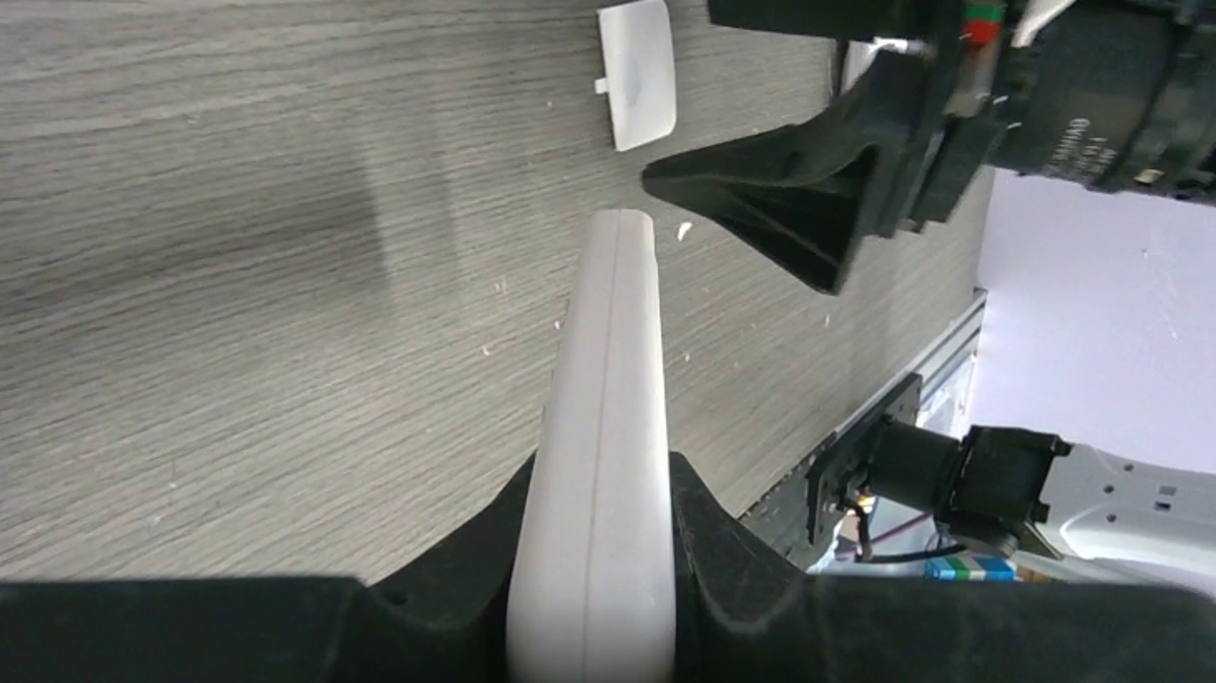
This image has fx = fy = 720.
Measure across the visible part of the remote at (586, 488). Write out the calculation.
Physical span ≈ 1.7 cm
Edge pixels: (527, 488), (668, 488)
Apparent span = 668 - 527 = 141 px
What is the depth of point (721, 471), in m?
0.408
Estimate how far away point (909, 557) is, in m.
0.570
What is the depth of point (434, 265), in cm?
22.3
